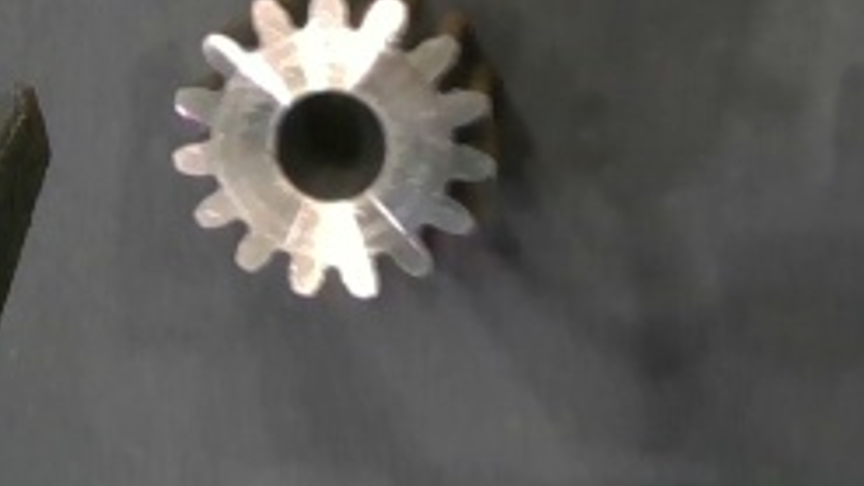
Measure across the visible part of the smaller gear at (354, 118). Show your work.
Real span: about 3.6 cm
Endpoints: (244, 229), (437, 36)
Span in pixels = sqrt((437 - 244)^2 + (229 - 36)^2) = 273 px
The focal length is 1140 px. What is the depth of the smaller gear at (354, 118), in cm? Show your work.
Distance = focal length * real span / span in pixels = 1140 * 3.6 / 273 = 15.0 cm
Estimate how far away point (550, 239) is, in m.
0.173
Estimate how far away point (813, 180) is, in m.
0.167
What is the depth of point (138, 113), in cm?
17.3
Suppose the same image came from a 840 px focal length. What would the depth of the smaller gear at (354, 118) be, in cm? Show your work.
Distance = focal length * real span / span in pixels = 840 * 3.6 / 273 = 11.1 cm
